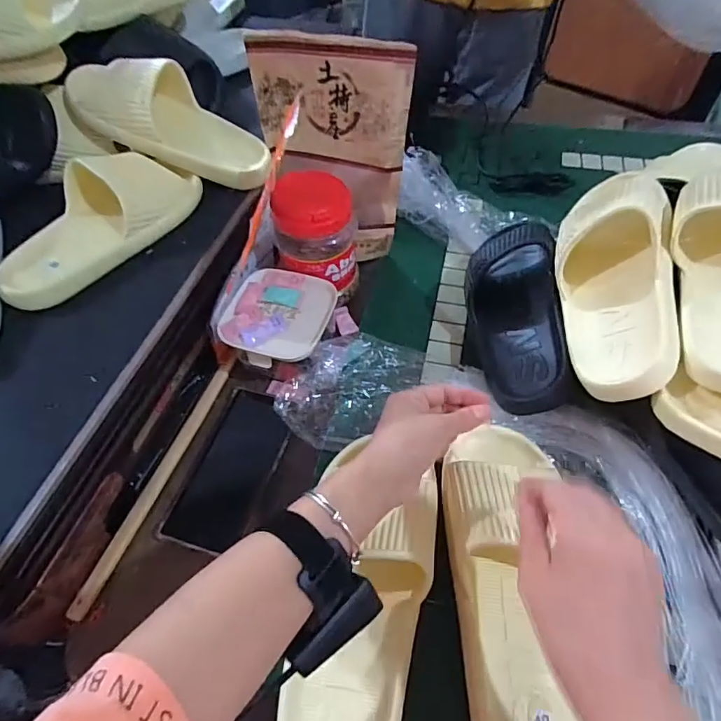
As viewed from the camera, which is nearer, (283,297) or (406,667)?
(406,667)

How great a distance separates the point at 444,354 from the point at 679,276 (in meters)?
0.233

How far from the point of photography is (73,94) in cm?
54.7

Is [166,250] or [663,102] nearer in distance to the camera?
[166,250]

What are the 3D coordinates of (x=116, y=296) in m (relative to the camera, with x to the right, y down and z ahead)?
(-0.253, -0.066, 0.503)

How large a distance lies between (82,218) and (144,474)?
0.935 ft

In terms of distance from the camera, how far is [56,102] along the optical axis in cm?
53.6

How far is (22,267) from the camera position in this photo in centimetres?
46.6

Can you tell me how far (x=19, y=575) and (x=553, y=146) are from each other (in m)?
0.862

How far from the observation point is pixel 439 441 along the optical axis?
37.4cm

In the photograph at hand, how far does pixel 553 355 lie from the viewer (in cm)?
46.6

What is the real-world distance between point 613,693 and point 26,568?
38.7cm

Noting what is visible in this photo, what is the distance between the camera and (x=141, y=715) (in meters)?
0.211

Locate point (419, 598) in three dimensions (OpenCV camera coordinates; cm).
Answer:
(4.6, 18.6, 37.8)

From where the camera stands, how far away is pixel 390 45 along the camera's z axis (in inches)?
18.94

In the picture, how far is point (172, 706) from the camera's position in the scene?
220 mm

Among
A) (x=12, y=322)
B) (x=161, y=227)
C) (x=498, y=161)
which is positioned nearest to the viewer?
(x=12, y=322)

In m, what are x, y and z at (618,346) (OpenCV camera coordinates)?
(0.220, -0.012, 0.414)

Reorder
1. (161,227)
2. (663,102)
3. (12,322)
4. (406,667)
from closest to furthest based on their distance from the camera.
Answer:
1. (406,667)
2. (12,322)
3. (161,227)
4. (663,102)

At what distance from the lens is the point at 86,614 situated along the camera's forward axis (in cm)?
40.8

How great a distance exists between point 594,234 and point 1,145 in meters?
0.641

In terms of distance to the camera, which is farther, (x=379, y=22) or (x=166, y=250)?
(x=379, y=22)

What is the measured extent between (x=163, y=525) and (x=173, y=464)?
6.2 centimetres
